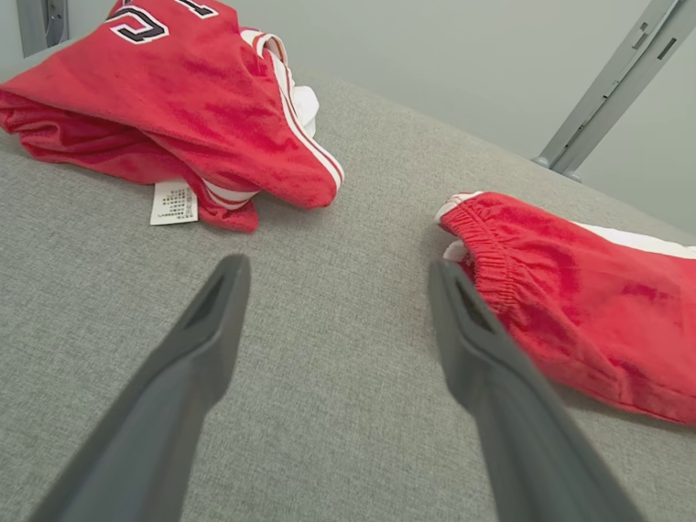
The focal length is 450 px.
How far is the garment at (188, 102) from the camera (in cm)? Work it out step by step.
Physical size ≈ 16.4 cm
Edges: (55, 53), (332, 157)
Apparent size = sqrt((332 - 55)^2 + (157 - 53)^2) = 296 px
Distance = focal length * physical size / apparent size = 450 * 16.4 / 296 = 24.9 cm
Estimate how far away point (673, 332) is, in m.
0.253
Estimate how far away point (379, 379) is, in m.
0.225
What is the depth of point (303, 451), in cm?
19.4
